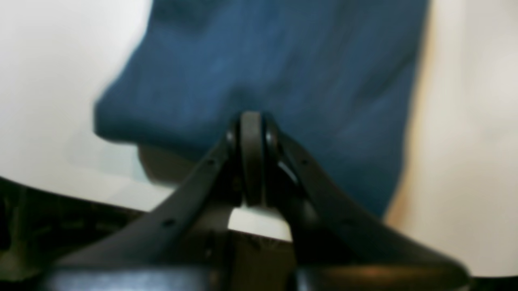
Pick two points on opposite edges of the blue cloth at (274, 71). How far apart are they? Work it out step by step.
True size ~ 20.4 cm
Edge pixels: (145, 35), (407, 109)
Apparent size = sqrt((407 - 145)**2 + (109 - 35)**2) = 272 px
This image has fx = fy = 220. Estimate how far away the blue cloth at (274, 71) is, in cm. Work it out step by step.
Distance = focal length * true size / apparent size = 220 * 20.4 / 272 = 16.5 cm
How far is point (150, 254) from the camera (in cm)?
4.7
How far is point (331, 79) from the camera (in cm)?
16.2
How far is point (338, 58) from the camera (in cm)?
16.4
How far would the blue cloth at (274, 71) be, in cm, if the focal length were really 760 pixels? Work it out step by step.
Distance = focal length * true size / apparent size = 760 * 20.4 / 272 = 57.0 cm
